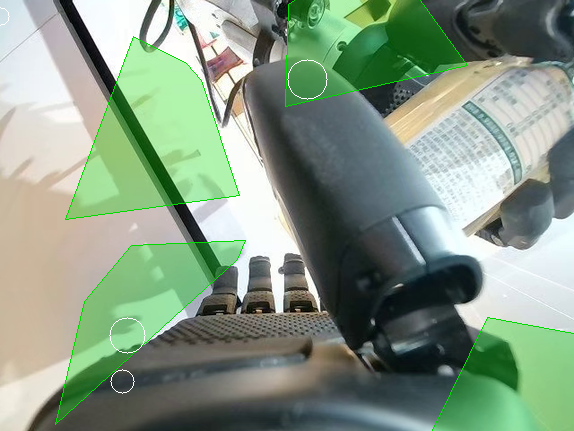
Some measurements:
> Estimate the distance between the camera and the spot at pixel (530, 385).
255 mm
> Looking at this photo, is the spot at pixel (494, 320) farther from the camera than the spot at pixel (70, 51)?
no
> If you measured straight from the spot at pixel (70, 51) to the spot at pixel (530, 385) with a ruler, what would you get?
632 mm
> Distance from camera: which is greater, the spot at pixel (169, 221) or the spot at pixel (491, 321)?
the spot at pixel (169, 221)
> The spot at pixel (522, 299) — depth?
250 mm
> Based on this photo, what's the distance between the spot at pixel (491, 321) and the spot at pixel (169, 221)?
349 mm
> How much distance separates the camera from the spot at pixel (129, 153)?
329 mm
